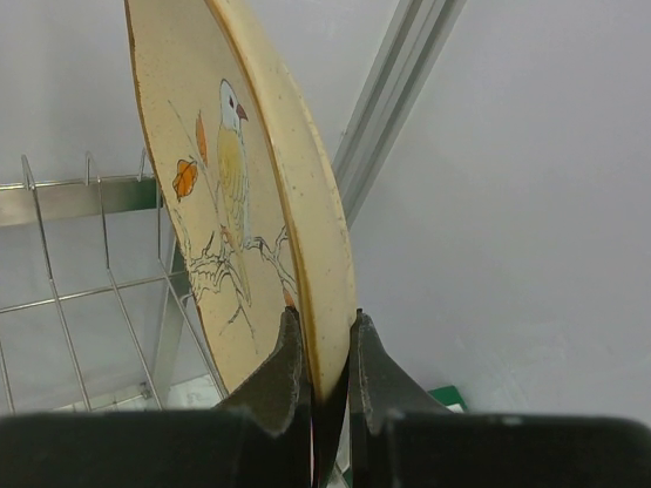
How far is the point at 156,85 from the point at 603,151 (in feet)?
0.773

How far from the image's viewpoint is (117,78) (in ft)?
0.852

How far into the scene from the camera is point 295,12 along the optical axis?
0.286 meters

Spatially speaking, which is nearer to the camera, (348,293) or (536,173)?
(348,293)

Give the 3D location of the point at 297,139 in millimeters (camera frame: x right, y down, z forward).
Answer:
(-6, -23, 102)

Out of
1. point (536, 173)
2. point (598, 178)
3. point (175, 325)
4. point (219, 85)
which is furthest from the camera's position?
point (175, 325)

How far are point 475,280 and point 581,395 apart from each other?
10.3 centimetres

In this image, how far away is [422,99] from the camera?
0.354 meters

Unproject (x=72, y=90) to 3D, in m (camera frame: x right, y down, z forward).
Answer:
(-0.138, -0.083, 0.254)

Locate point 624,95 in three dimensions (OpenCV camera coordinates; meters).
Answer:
(0.160, -0.079, 0.241)

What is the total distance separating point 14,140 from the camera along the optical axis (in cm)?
25.9

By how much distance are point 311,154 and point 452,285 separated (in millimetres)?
281

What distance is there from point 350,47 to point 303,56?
1.47 inches

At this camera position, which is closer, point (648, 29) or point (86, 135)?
point (648, 29)

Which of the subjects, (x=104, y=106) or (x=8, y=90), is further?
(x=104, y=106)

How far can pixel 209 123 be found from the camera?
0.595 ft

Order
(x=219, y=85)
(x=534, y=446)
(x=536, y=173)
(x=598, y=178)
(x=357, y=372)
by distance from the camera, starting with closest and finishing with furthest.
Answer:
1. (x=534, y=446)
2. (x=357, y=372)
3. (x=219, y=85)
4. (x=598, y=178)
5. (x=536, y=173)

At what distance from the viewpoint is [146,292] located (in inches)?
16.33

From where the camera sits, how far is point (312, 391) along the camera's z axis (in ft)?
0.301

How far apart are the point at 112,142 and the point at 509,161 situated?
254 mm

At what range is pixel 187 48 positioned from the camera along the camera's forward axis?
168 mm

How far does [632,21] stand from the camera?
9.16 inches

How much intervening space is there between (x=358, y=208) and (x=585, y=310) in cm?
21.8
